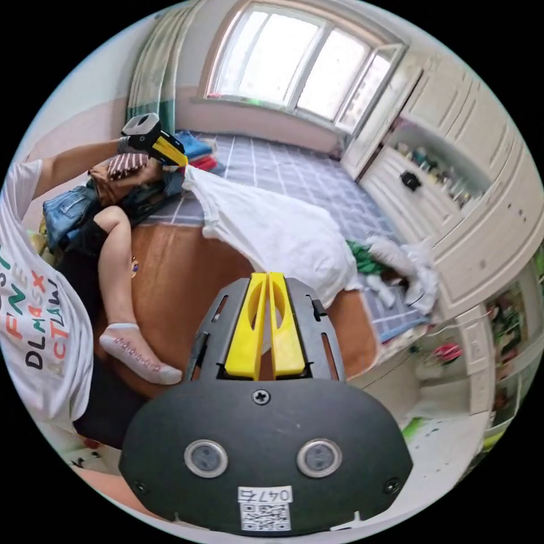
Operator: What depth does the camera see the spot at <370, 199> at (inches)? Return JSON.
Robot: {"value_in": 68}
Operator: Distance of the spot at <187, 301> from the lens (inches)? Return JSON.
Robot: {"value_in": 22}
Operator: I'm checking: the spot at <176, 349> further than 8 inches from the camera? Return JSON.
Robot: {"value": true}
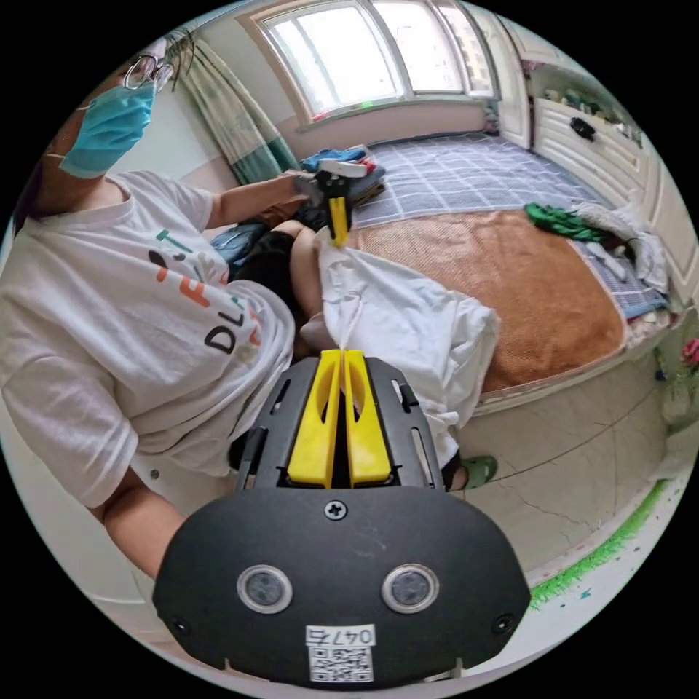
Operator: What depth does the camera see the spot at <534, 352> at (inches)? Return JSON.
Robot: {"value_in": 18}
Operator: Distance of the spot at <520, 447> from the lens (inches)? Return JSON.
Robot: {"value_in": 33}
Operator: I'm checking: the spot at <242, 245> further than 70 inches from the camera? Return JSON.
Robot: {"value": false}
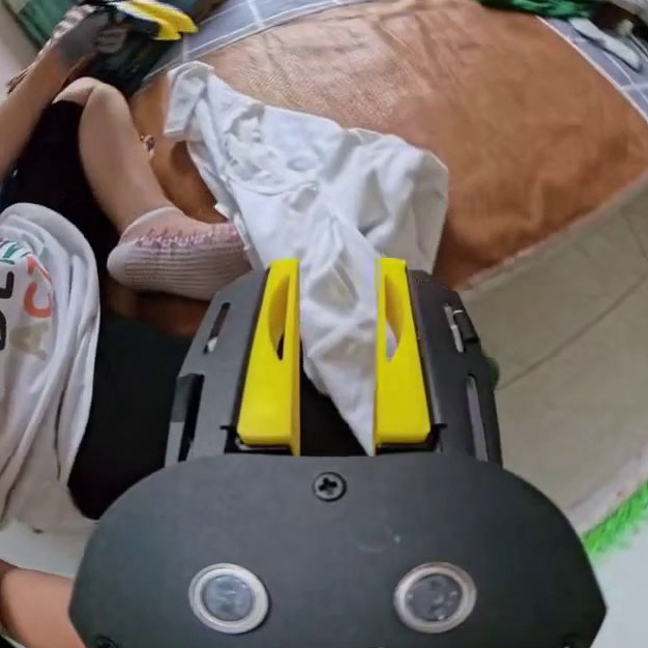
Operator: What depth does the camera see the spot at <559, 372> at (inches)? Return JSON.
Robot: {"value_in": 36}
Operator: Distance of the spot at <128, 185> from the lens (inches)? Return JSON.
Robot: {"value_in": 18}
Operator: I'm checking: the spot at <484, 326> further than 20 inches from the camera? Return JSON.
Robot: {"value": true}
